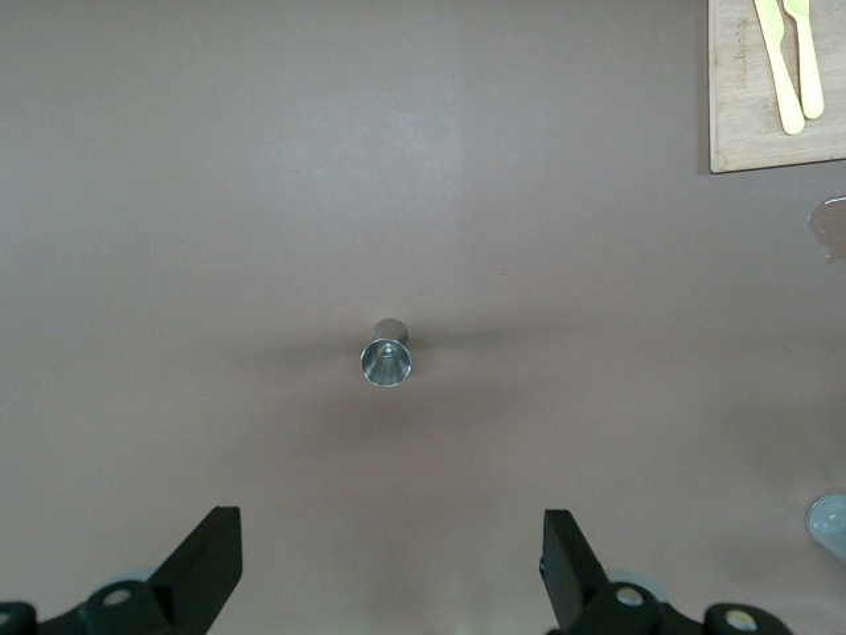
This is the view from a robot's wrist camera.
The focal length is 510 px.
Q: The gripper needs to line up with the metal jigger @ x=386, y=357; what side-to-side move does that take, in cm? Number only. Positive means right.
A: -3.0
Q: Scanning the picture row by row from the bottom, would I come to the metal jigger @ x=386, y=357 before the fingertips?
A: no
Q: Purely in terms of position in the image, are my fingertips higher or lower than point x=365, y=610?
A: higher
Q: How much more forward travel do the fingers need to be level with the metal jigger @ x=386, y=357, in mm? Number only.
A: 333
